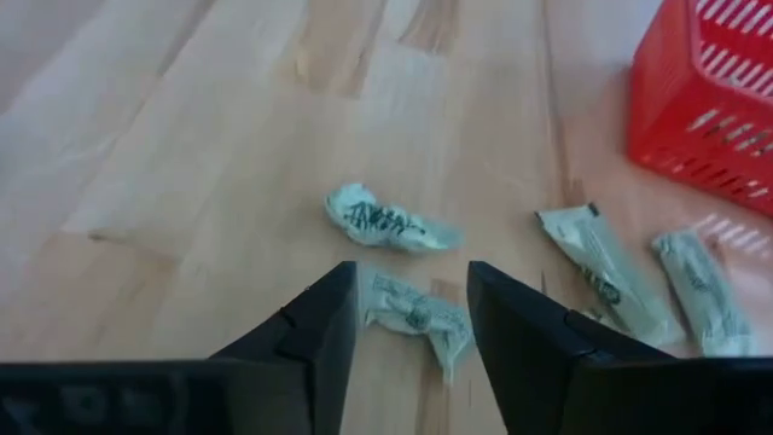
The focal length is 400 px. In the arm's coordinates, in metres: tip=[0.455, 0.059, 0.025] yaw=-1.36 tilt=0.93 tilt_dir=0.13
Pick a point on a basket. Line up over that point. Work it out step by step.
Basket: at (702, 73)
Spot straight below the gripper: (410, 306)
Error right in the picture ~ 0.104 m
Error up in the picture ~ 0.078 m
Picture right, in the arm's axes = (cos(yaw), sin(yaw)) = (cos(-1.36), sin(-1.36)) = (0.209, -0.978)
Picture up, in the arm's axes = (-sin(yaw), cos(yaw)) = (0.978, 0.209)
Move = error right * picture right + error up * picture up = 0.104 * (0.209, -0.978) + 0.078 * (0.978, 0.209) = (0.098, -0.085) m
New position = tip + move = (0.455, 0.059) + (0.098, -0.085) = (0.553, -0.026) m
Distance to move = sqrt(0.098**2 + (-0.085)**2) = 0.130 m
Lined up to begin with (within 0.02 m)? 0.130 >= 0.02, so no
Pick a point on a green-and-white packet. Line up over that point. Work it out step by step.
Green-and-white packet: at (718, 320)
Spot straight below the gripper: (410, 306)
Error right in the picture ~ 0.118 m
Error up in the picture ~ 0.002 m
Picture right, in the arm's axes = (cos(yaw), sin(yaw)) = (cos(-1.36), sin(-1.36)) = (0.209, -0.978)
Picture up, in the arm's axes = (-sin(yaw), cos(yaw)) = (0.978, 0.209)
Move = error right * picture right + error up * picture up = 0.118 * (0.209, -0.978) + 0.002 * (0.978, 0.209) = (0.027, -0.115) m
New position = tip + move = (0.455, 0.059) + (0.027, -0.115) = (0.482, -0.056) m
Distance to move = sqrt(0.027**2 + (-0.115)**2) = 0.118 m
Lined up to begin with (within 0.02 m)? 0.118 >= 0.02, so no
